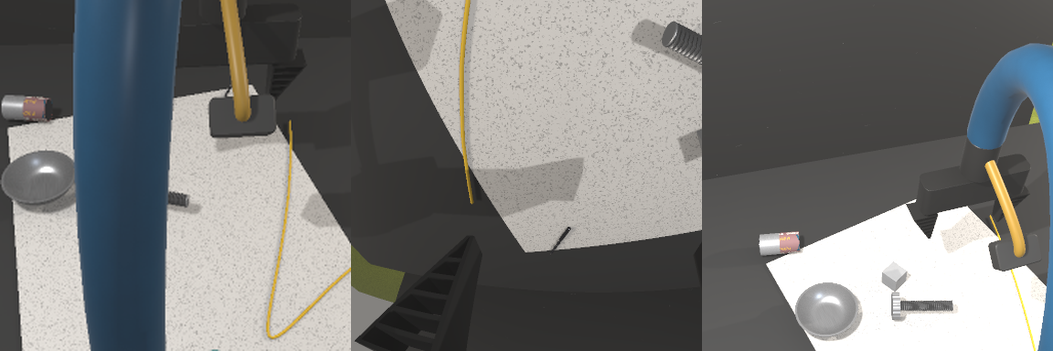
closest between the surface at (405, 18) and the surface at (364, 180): surface at (405, 18)
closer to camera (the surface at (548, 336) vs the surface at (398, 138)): surface at (398, 138)
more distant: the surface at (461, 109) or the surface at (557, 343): surface at (557, 343)
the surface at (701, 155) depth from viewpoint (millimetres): 172
